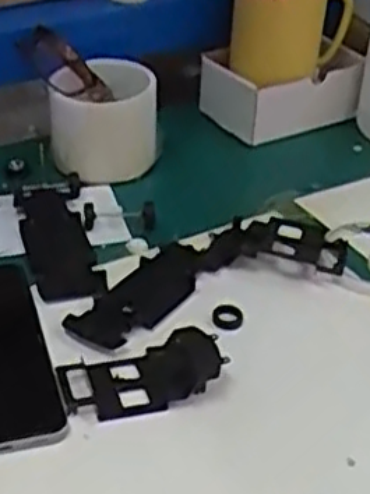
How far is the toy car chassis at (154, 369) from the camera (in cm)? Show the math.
Edges: (67, 407), (228, 357)
Actual span: about 10.0 cm
Span in pixels = sqrt((228 - 67)^2 + (407 - 357)^2) = 169 px
Focal length: about 880 px
Distance from the camera = focal length * actual span / span in pixels = 880 * 10.0 / 169 = 52.1 cm
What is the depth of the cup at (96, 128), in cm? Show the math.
Edges: (102, 57), (102, 184)
Actual span: about 10.4 cm
Span in pixels = 184 - 57 = 127 px
Distance from the camera = focal length * actual span / span in pixels = 880 * 10.4 / 127 = 72.1 cm
